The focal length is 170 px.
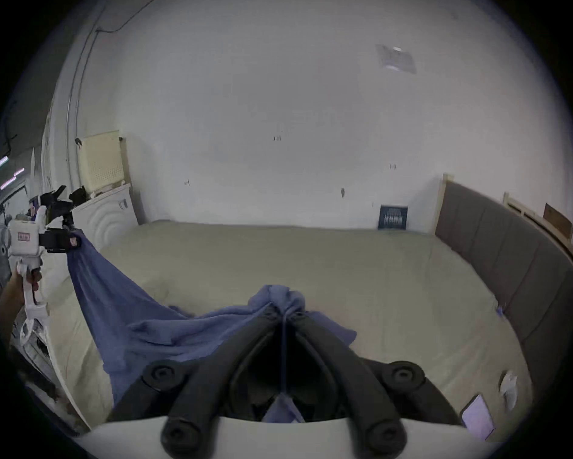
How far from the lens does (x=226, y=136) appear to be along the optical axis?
2.762ft

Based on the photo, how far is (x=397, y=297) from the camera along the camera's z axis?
1.384 ft

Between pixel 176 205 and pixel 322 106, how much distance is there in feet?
3.79

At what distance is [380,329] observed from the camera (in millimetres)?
340

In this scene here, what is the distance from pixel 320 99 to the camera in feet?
2.24

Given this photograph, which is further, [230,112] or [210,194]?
[210,194]

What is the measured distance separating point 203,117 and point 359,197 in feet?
3.33

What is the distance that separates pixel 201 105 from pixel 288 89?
1.735 feet

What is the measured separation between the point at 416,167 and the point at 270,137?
0.80 meters

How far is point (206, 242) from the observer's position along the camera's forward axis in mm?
802

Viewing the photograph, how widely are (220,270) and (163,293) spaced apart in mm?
229

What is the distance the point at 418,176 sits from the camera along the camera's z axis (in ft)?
2.40

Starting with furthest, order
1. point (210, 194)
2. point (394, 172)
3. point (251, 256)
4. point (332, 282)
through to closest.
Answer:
point (210, 194) → point (394, 172) → point (251, 256) → point (332, 282)

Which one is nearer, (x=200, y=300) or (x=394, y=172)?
(x=200, y=300)

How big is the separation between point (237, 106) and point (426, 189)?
3.765ft

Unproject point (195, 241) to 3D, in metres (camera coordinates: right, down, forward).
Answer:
(-0.469, 0.064, 0.813)

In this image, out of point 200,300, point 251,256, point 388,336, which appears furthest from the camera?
point 251,256

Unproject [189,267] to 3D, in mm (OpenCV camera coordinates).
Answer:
(-388, 150, 607)

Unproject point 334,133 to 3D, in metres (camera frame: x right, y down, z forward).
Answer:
(0.238, -0.473, 0.746)

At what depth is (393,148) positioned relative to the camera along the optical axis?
0.71 m

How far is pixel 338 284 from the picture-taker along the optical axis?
0.51 meters

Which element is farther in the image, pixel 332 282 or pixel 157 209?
pixel 157 209

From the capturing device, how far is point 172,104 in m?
0.79
